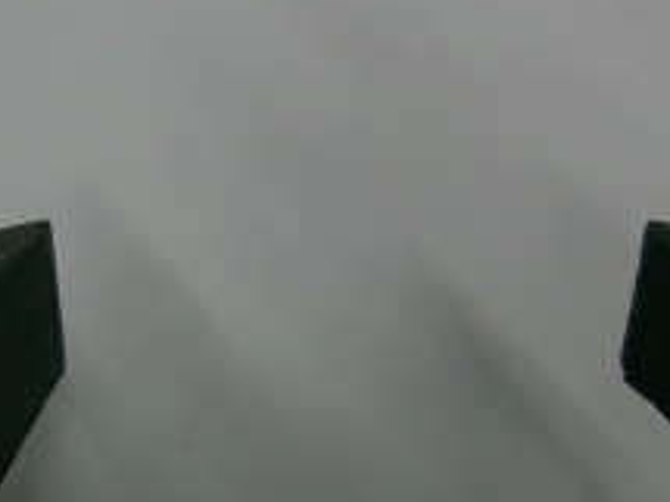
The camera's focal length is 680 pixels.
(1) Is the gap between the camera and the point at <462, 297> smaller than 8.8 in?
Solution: Yes.
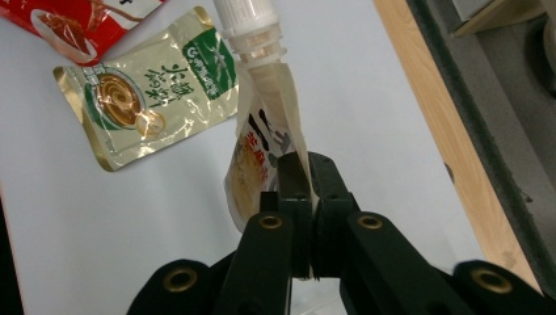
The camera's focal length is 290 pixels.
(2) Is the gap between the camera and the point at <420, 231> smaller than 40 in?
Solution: Yes.
